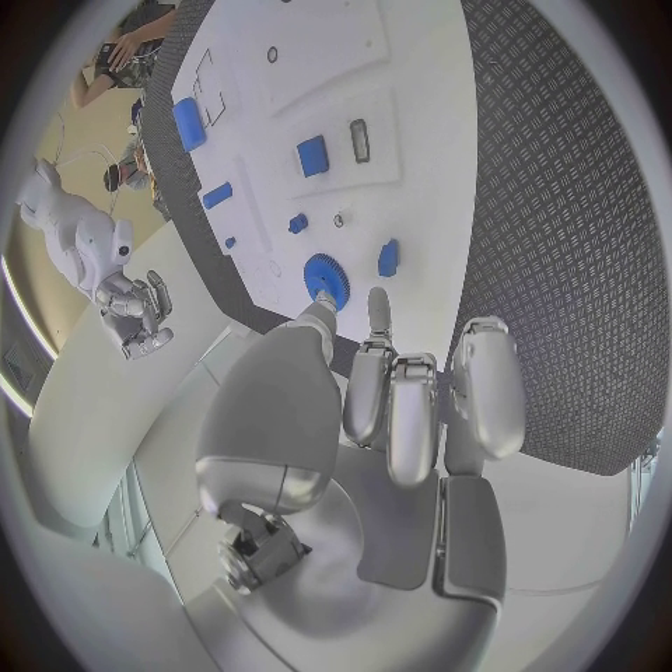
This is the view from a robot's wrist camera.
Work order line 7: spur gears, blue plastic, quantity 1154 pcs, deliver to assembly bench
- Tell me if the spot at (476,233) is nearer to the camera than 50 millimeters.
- No.
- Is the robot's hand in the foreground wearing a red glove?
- No, the hand is bare, with grey and metallic-looking parts.
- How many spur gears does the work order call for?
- The work order calls for 1154 pcs.
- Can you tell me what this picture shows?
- A wide-angle view from a robot's wrist shows its metallic fingers reaching toward blue parts, including a toothed wheel, on a white surface, with another robot hand and people in the background.
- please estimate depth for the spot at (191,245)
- 372 millimeters.
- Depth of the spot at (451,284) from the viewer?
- 136 millimeters.
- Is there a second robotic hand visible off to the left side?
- Yes, another robotic hand on a white arm can be seen on the left.
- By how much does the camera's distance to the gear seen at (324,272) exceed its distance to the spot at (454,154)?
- 102 millimeters.
